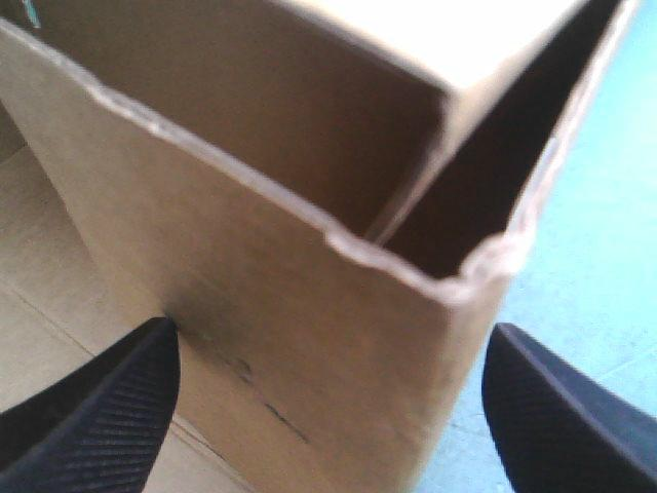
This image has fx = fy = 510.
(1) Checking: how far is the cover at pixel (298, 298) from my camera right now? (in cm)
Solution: Around 7.8 centimeters.
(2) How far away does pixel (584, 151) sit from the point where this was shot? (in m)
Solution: The depth is 0.302 meters.
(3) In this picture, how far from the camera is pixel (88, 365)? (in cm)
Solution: 9.4 centimeters or so.
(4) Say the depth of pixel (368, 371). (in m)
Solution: Around 0.080 meters.
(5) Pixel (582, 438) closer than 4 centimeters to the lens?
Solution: Nope
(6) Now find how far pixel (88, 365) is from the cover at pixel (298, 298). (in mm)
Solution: I get 45 millimeters.
